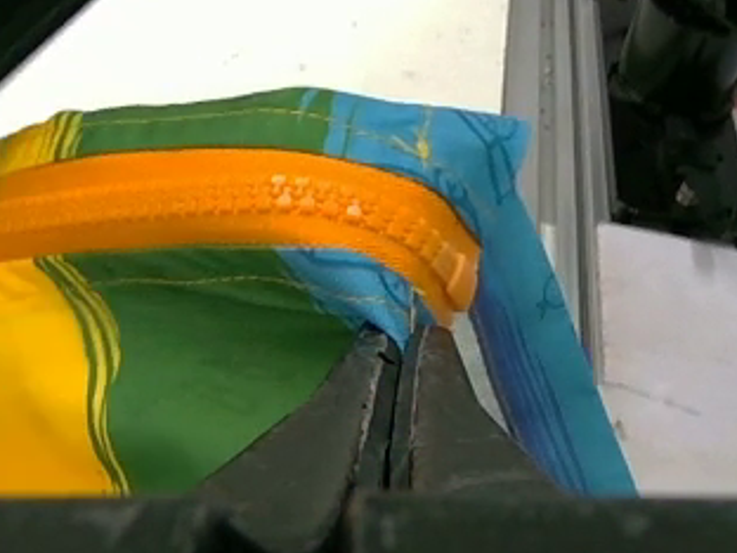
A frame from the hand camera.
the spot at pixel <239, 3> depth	51 cm
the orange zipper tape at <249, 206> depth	14 cm
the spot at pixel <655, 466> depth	34 cm
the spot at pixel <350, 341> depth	14 cm
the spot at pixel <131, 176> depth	16 cm
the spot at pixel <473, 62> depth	50 cm
